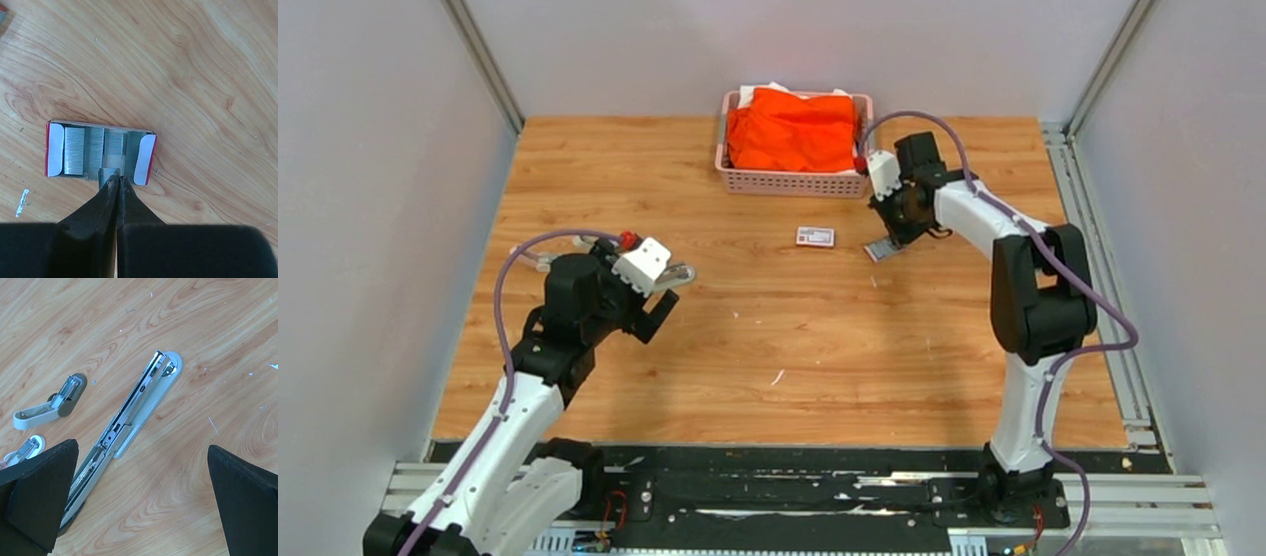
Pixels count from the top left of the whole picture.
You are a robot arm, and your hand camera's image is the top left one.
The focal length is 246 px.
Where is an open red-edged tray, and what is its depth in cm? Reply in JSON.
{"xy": [54, 151], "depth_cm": 16.0}
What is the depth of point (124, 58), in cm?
15.2
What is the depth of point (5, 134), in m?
0.163
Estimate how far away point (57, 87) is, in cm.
15.5
